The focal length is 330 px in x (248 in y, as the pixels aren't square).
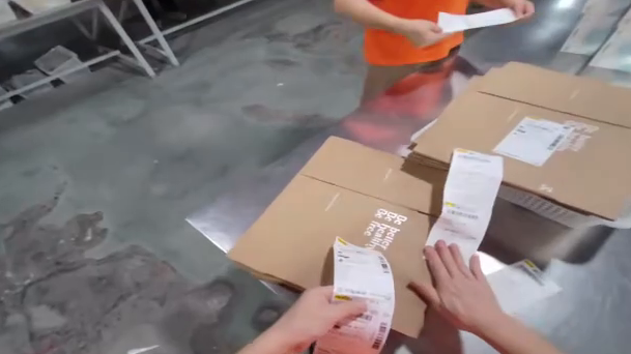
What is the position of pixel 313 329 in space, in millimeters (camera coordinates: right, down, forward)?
(-3, 217, 342)

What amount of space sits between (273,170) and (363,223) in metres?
1.27

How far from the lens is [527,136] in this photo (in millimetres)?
572

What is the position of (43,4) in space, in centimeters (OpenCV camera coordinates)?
(-150.6, -126.0, 181.2)

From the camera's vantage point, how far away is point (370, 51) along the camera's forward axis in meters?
1.08

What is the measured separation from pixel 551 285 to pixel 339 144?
1.610 feet

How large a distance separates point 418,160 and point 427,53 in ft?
2.13

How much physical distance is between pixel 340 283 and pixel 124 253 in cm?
152.4

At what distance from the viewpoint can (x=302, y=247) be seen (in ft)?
1.70

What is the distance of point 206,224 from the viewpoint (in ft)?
5.20

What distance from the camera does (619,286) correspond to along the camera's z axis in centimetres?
56.0

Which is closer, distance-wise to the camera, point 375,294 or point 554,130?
point 375,294

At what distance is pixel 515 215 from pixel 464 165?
0.838 ft

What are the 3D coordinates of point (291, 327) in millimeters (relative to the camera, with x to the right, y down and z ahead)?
(-27, 212, 338)

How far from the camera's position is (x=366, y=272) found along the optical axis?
42.5 cm

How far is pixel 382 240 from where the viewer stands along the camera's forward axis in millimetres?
524

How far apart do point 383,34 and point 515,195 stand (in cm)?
75.5

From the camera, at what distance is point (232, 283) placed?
1.36 m

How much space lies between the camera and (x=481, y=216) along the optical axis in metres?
0.52
